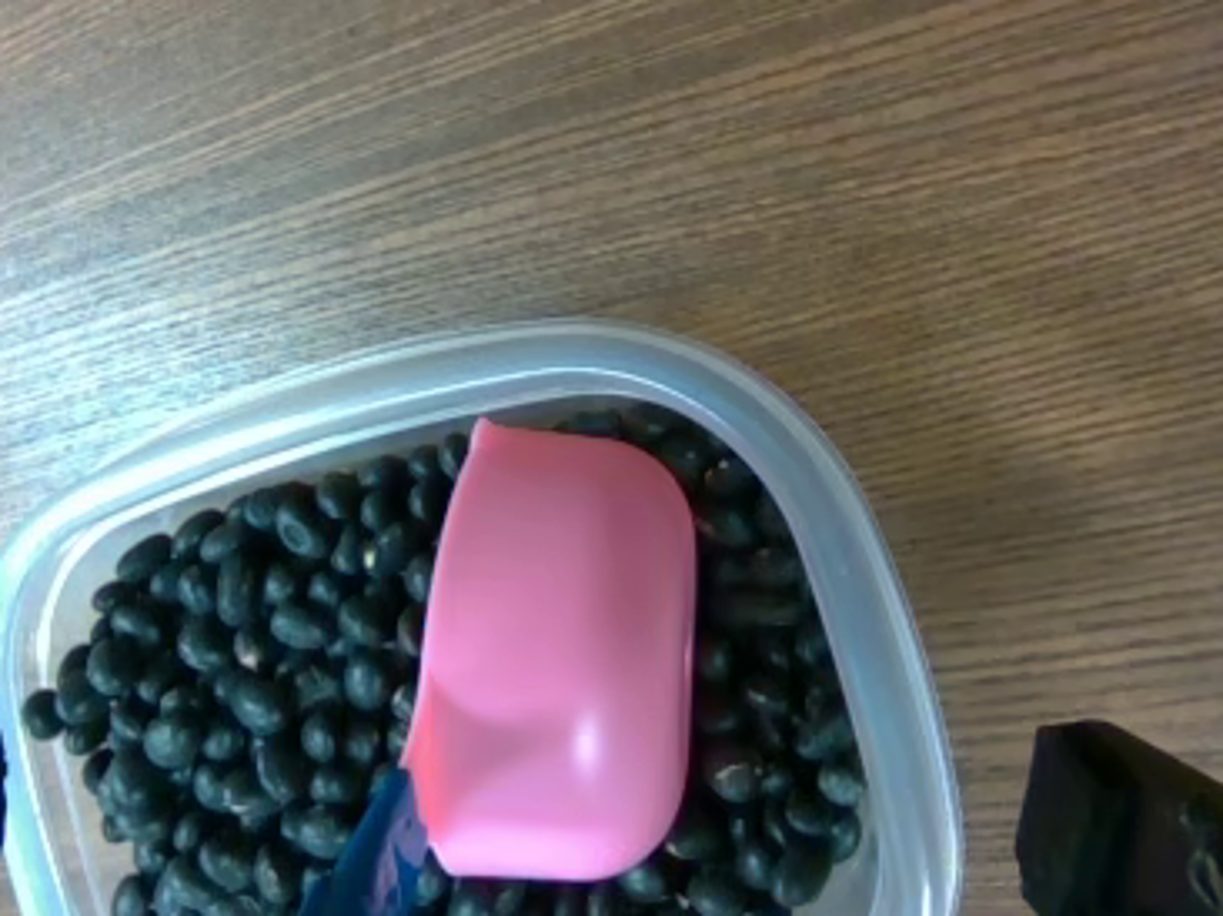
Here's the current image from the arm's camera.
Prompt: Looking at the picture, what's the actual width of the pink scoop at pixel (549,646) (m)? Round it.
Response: 0.04

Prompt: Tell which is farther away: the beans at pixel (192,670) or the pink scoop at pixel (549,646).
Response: beans

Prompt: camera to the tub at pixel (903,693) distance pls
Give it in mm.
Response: 145

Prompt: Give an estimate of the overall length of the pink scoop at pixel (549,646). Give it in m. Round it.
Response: 0.07

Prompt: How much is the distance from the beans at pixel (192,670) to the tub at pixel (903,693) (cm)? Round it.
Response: 12

